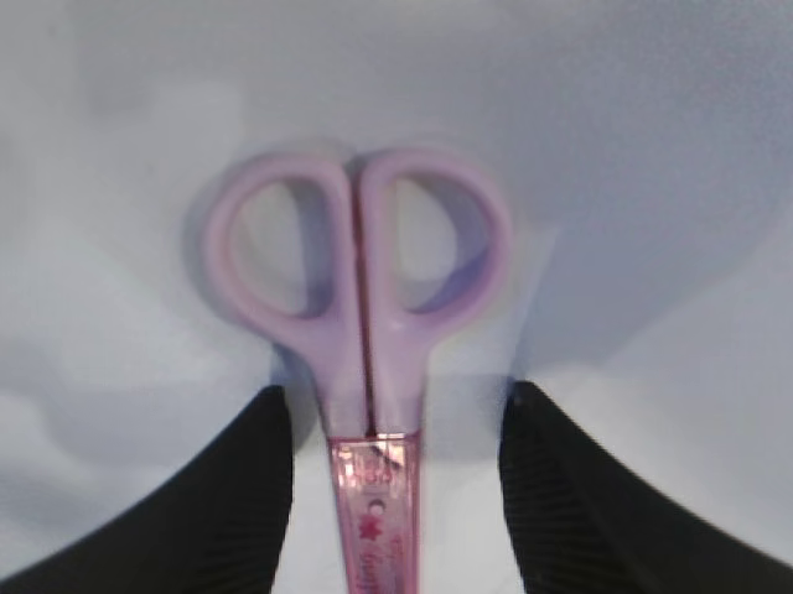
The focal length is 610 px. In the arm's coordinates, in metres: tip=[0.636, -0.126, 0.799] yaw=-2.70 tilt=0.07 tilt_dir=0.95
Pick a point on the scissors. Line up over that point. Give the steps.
Scissors: pixel (368, 316)
Going straight down, the gripper lands at: (393, 401)
Offset right in the picture: about -0.004 m
Offset up in the picture: about 0.022 m
Picture right, in the arm's axes = (cos(yaw), sin(yaw)) = (cos(-2.70), sin(-2.70)) = (-0.904, -0.427)
Picture up, in the arm's axes = (-sin(yaw), cos(yaw)) = (0.427, -0.904)
Move = offset right * picture right + offset up * picture up = -0.004 * (-0.904, -0.427) + 0.022 * (0.427, -0.904) = (0.013, -0.018) m
Target = tip + move = (0.636, -0.126) + (0.013, -0.018) = (0.649, -0.144) m
Distance to move = sqrt(0.013^2 + (-0.018)^2) = 0.022 m
Lined up to begin with (within 0.02 m)? 0.022 >= 0.02, so no
